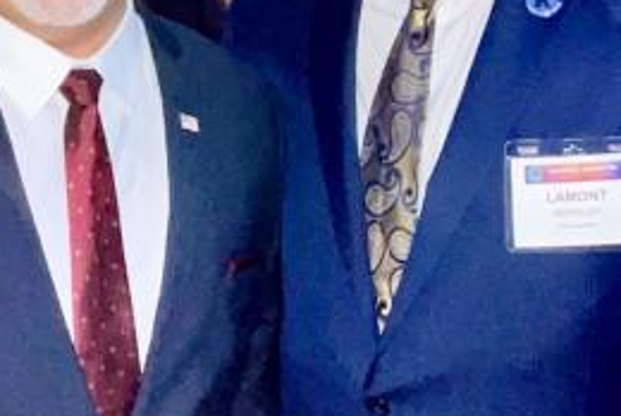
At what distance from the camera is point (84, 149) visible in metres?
1.27

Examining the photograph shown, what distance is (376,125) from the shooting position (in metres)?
1.52

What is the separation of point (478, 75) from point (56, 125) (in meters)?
0.55

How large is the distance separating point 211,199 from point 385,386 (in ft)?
1.12

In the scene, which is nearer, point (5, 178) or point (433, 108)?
point (5, 178)

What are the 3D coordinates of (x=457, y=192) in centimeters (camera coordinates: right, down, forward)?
(18, -2, 142)

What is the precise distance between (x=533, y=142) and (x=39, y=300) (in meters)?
0.65

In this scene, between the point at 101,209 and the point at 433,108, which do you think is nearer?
the point at 101,209

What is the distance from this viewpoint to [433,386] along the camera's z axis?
1472 millimetres

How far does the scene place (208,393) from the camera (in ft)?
4.46

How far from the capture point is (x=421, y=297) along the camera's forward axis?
144 centimetres

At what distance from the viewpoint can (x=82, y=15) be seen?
1.27 m

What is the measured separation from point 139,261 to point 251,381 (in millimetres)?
285

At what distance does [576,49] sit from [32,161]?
71 centimetres

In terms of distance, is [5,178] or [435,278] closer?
[5,178]

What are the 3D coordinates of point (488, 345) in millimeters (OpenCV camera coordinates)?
(225, 173, 1456)

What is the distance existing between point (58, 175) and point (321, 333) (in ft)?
1.47

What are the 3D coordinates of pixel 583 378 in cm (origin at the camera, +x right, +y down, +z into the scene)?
(35, 22, 149)

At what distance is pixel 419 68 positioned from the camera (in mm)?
1513

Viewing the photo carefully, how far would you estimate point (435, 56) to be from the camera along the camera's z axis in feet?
5.03

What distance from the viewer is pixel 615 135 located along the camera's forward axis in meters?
1.44
